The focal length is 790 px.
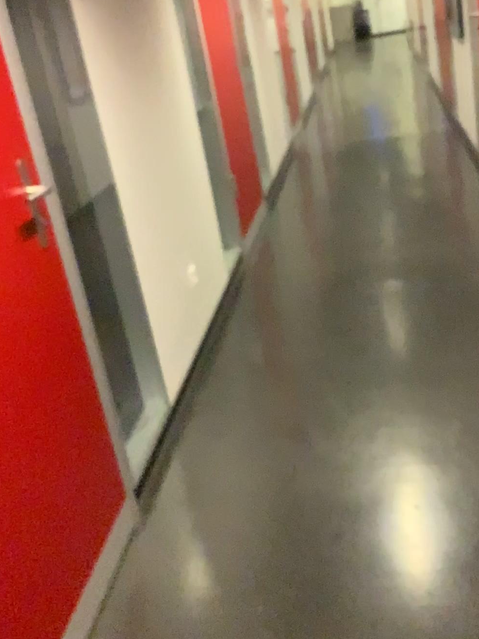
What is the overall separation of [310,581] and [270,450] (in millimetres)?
631

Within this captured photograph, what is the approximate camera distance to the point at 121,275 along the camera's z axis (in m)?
2.66

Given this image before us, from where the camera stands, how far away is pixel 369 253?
4134mm

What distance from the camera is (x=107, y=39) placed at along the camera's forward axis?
2.59m

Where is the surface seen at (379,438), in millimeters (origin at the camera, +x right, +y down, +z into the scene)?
(455, 386, 2561)

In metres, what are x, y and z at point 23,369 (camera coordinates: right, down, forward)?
(-0.49, 0.11, 1.83)

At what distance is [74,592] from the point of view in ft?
6.53

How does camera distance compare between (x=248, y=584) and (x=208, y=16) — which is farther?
(x=208, y=16)

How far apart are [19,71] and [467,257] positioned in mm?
2582

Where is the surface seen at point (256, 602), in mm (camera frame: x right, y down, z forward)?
(43, 703, 2017)

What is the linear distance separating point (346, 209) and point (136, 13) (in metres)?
2.30

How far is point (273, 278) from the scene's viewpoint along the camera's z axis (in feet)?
13.3

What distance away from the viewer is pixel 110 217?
2613 mm

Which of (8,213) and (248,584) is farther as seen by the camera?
(248,584)

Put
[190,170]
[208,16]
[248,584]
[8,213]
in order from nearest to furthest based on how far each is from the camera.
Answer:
[8,213] < [248,584] < [190,170] < [208,16]

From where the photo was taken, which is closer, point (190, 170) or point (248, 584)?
point (248, 584)

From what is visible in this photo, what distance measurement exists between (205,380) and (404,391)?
2.71ft

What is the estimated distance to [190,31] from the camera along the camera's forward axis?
3852mm

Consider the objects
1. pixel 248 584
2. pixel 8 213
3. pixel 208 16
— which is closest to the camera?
pixel 8 213

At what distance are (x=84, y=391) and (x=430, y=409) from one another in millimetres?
1171

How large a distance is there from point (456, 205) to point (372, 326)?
164 centimetres

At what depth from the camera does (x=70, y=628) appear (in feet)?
6.39

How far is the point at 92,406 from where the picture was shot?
2.25 meters
